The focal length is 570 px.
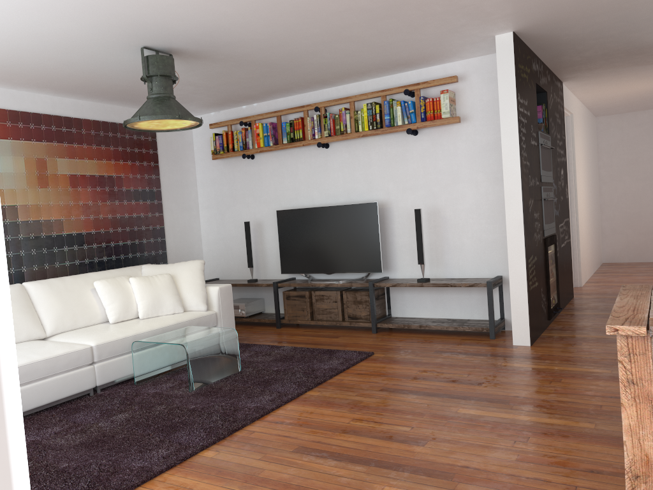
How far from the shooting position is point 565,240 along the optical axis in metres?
6.28

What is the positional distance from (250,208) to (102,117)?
1843mm

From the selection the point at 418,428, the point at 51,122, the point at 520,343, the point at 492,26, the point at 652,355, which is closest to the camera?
the point at 652,355

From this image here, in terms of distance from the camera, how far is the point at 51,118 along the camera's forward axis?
5368mm

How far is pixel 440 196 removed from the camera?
5.42 metres

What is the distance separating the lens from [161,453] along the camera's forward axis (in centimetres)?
290

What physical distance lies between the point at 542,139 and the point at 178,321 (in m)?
3.69

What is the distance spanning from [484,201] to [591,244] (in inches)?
162

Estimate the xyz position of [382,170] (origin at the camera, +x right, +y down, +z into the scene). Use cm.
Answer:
(57, -75, 571)

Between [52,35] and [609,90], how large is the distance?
21.5 ft

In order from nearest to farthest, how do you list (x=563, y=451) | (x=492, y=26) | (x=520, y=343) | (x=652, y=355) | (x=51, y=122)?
(x=652, y=355), (x=563, y=451), (x=492, y=26), (x=520, y=343), (x=51, y=122)

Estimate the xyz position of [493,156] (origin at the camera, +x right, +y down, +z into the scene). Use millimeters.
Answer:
(1520, -802, 5134)

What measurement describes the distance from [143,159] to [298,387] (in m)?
3.62

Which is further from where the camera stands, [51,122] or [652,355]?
[51,122]

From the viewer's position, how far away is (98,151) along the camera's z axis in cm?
580

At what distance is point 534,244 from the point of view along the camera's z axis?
4835 mm

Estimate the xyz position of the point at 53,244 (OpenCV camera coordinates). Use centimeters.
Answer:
(-258, 0, 534)

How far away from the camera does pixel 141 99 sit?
5.81 metres

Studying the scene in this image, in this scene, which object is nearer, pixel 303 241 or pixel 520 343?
pixel 520 343

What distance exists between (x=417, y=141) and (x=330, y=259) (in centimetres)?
149

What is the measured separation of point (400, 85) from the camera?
18.2ft

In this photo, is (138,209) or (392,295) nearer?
(392,295)

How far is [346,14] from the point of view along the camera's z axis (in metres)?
3.80
